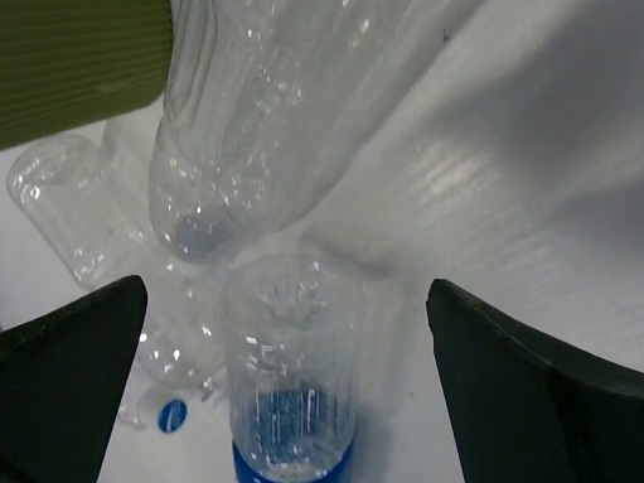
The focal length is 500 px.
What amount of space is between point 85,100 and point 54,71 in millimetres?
25

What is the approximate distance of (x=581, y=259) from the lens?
0.543ft

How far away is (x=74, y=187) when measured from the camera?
0.309 m

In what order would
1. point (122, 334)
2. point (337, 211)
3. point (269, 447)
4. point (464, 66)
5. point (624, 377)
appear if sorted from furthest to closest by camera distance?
point (269, 447) > point (337, 211) > point (464, 66) > point (122, 334) > point (624, 377)

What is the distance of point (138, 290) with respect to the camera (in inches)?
5.78

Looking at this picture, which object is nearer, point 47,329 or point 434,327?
point 47,329

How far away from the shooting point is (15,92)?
0.656ft

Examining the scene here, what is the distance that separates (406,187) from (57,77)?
0.524 ft

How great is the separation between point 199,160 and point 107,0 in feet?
0.327

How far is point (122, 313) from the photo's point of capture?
13.2 cm

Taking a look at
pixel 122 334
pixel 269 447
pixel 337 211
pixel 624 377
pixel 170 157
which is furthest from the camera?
pixel 269 447

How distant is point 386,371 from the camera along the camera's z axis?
244 millimetres

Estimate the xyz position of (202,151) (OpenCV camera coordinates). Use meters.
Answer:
(-0.044, -0.033, 0.178)

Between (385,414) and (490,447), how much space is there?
0.162 m

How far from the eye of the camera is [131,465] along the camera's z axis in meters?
0.571

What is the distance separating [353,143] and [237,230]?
6.4cm

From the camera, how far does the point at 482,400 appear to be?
10.7cm

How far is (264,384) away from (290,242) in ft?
0.232

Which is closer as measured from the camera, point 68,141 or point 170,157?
point 170,157

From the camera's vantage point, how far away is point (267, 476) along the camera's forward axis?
0.789 ft

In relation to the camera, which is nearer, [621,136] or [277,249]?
[621,136]

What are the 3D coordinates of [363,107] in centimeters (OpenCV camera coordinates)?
(1.6, -5.3, 19.6)

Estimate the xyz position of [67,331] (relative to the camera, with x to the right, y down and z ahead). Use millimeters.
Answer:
(-54, 19, 102)
